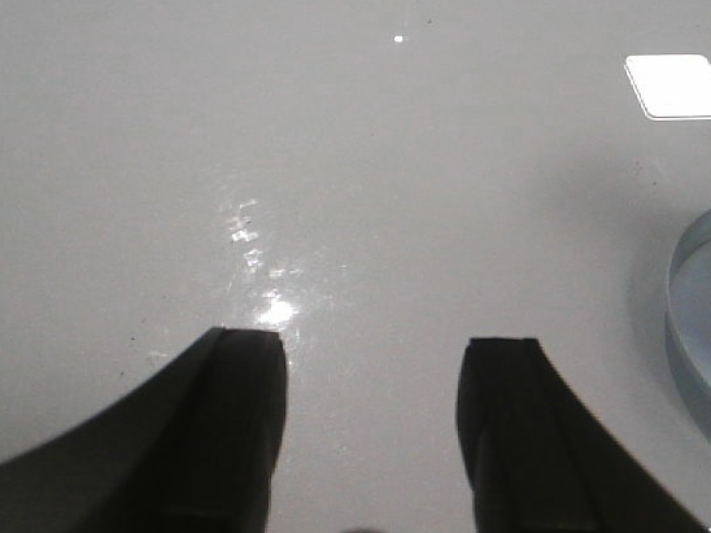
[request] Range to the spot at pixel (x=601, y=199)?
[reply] 424 mm.
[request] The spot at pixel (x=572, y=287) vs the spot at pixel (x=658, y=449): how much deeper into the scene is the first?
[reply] 54 mm.
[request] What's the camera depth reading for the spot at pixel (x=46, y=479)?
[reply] 73 mm.
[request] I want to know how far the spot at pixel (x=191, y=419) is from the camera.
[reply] 92 mm.
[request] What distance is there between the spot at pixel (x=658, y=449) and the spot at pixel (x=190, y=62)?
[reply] 416 mm.
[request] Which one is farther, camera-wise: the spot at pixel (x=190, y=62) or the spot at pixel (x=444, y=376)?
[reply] The spot at pixel (x=190, y=62).
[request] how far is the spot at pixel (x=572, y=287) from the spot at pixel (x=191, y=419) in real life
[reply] 331 mm.
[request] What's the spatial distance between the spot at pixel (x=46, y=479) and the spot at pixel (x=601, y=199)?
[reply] 410 mm.
